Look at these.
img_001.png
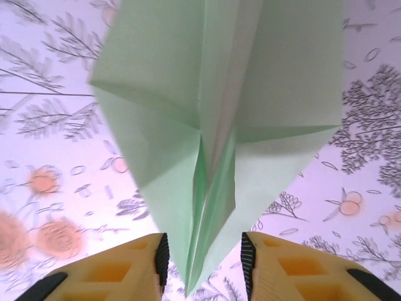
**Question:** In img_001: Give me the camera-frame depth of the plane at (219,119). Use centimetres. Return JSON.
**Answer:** {"result_cm": 12.0}

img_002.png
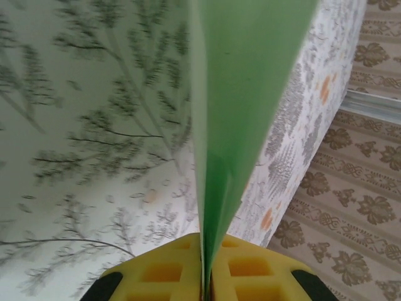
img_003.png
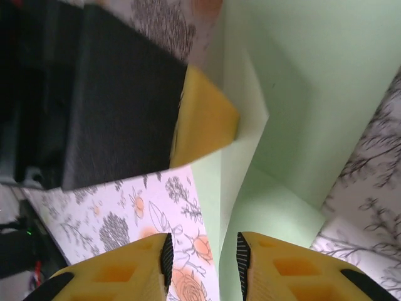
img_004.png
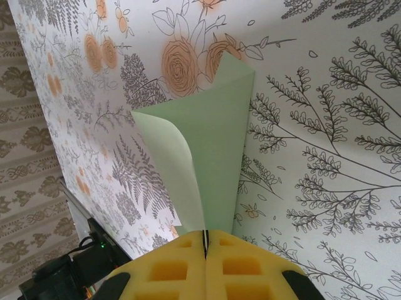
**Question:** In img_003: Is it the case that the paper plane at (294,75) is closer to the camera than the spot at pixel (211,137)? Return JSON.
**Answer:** {"result": false}

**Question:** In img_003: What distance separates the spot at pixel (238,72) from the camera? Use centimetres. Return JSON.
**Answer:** {"result_cm": 13.4}

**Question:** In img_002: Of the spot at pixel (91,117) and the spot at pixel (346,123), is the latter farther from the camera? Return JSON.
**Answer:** {"result": true}

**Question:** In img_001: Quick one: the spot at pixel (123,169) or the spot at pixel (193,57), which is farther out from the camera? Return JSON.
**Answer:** {"result": "spot at pixel (123,169)"}

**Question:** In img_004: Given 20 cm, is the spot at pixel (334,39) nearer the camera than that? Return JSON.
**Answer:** {"result": true}

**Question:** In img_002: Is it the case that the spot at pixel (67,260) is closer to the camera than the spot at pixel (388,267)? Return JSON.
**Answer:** {"result": true}

